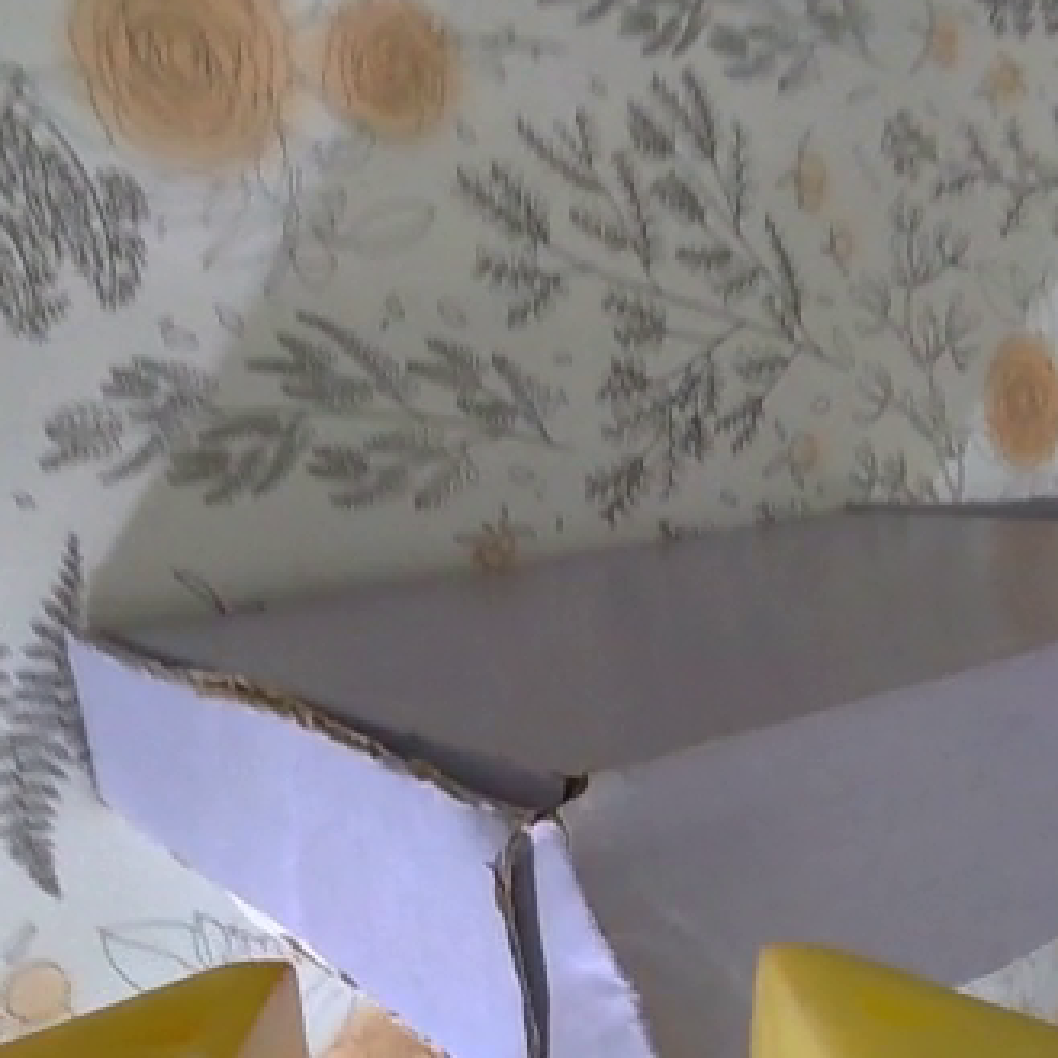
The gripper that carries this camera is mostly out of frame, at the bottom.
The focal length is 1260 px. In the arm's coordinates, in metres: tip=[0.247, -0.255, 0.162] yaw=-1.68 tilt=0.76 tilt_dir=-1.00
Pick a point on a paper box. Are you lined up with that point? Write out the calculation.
Paper box: at (541, 795)
Going straight down, the gripper lands at: (17, 770)
Error right in the image ≈ 0.014 m
Error up in the image ≈ 0.014 m
Image right, in the arm's axes = (cos(yaw), sin(yaw)) = (cos(-1.68), sin(-1.68)) = (-0.109, -0.994)
Image up, in the arm's axes = (-sin(yaw), cos(yaw)) = (0.994, -0.109)
Move = error right · image right + error up · image up = 0.014 · (-0.109, -0.994) + 0.014 · (0.994, -0.109) = (0.012, -0.015) m
Goal = tip + move = (0.247, -0.255) + (0.012, -0.015) = (0.259, -0.270) m
Distance to move = √(0.012² + (-0.015)²) = 0.019 m
Lined up (within 0.02 m)? 0.019 < 0.02, so yes
